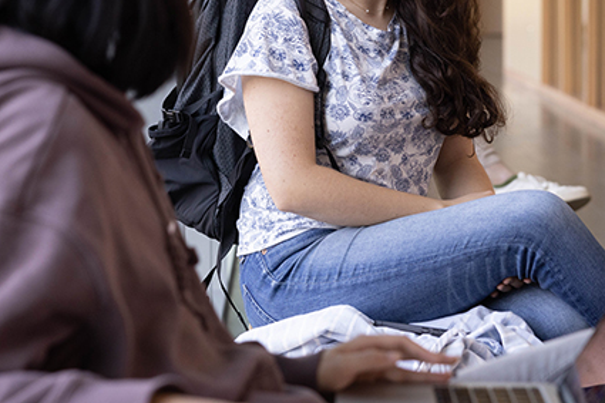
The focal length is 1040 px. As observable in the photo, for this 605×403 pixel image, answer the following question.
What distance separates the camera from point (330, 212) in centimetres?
203

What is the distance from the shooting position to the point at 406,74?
2210mm

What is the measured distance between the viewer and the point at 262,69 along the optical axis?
2.01m

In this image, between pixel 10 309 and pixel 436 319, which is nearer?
pixel 10 309

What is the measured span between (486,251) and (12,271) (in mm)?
1188

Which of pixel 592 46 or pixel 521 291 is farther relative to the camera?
pixel 592 46

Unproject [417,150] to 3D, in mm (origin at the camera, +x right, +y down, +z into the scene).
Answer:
(249, -111, 2241)

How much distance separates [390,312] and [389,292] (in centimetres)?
5

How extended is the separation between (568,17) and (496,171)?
6.63 meters

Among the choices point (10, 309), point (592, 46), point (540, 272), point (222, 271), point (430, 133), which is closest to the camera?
point (10, 309)

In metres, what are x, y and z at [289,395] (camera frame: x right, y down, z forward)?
(-0.01, 0.21, 1.11)

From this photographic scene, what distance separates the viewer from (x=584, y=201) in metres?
3.80

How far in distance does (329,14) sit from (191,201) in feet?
1.64

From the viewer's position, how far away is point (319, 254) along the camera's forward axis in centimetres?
202

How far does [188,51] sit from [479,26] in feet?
4.68

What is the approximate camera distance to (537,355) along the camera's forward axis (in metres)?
1.38

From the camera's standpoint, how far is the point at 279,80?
80.0 inches

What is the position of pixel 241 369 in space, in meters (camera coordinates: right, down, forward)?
(-0.06, 0.18, 1.09)

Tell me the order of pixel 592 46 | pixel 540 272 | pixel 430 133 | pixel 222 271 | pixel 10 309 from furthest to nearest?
pixel 592 46 > pixel 222 271 > pixel 430 133 > pixel 540 272 > pixel 10 309

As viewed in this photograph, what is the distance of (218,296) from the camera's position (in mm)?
3822

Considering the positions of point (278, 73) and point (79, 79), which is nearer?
point (79, 79)

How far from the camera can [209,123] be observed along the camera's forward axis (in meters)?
2.26

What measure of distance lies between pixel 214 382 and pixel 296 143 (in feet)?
3.34
